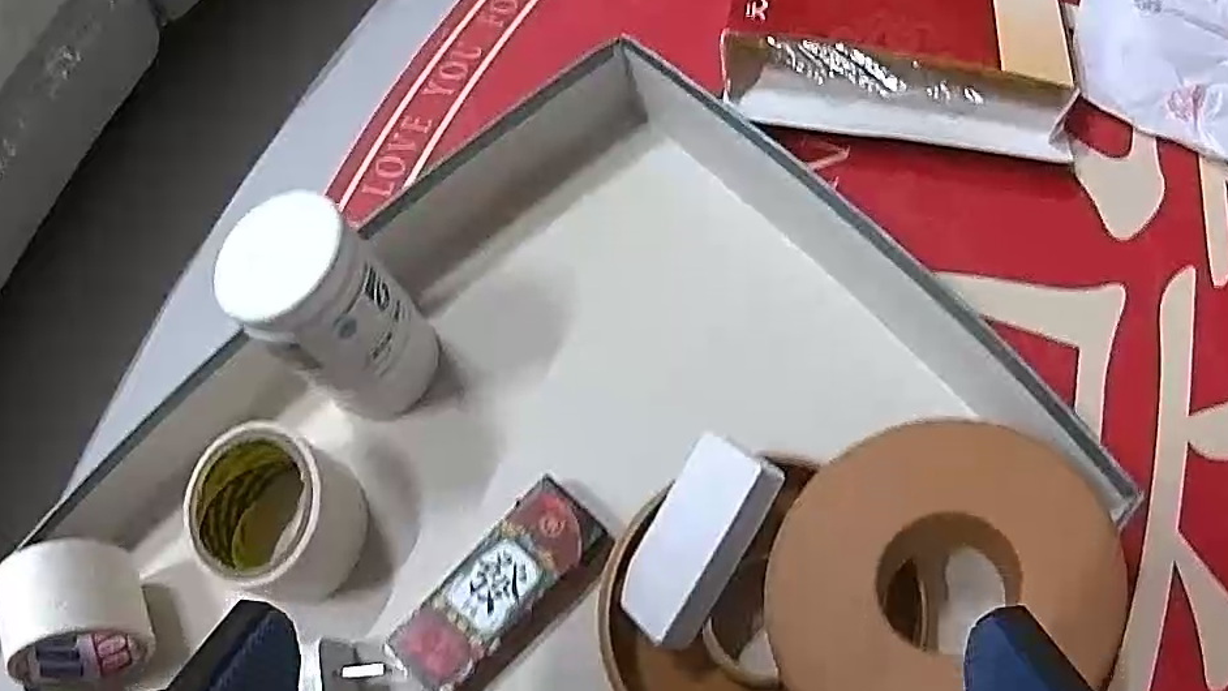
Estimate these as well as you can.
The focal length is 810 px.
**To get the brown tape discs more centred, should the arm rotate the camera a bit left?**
No.

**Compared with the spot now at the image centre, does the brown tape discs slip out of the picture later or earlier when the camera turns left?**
Earlier.

